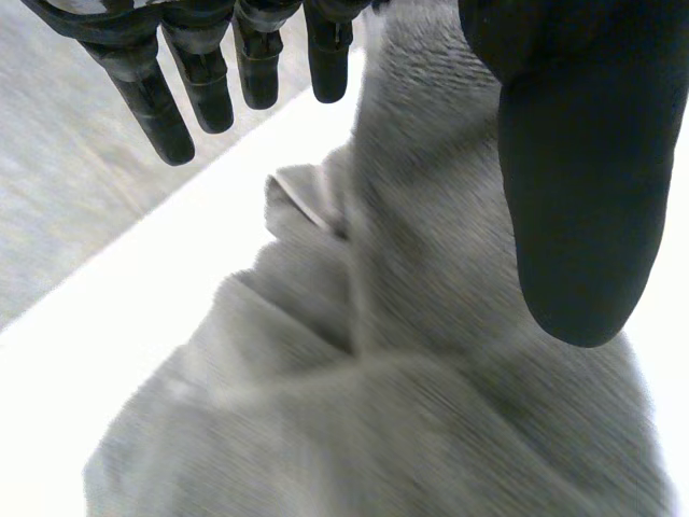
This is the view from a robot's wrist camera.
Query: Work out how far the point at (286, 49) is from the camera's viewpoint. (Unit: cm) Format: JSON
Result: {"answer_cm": 84.0}
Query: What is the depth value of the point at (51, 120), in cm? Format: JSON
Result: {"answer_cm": 63.3}
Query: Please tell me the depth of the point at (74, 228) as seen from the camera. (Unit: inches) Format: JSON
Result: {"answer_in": 26.6}
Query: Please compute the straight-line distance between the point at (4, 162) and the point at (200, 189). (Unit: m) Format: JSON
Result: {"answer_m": 0.272}
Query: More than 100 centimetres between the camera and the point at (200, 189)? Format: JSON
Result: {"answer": false}
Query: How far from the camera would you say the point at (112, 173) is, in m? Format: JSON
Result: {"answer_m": 0.696}
